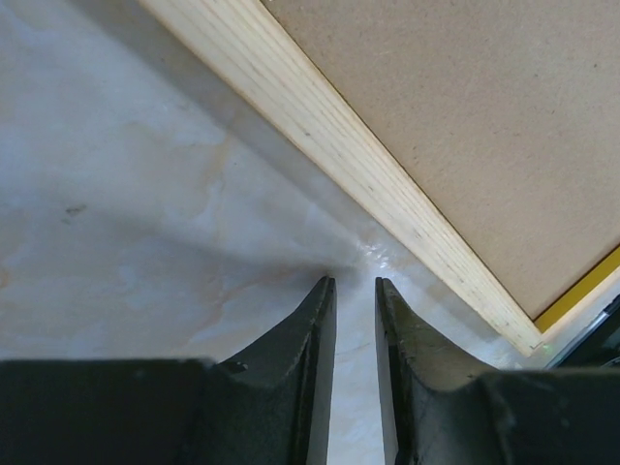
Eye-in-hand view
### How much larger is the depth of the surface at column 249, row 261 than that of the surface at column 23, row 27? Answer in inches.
about 2.0 inches

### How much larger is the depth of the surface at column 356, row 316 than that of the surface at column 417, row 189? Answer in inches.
about 1.9 inches

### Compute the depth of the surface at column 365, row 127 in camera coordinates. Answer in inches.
about 4.1 inches

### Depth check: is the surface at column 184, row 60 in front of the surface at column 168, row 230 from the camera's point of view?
yes

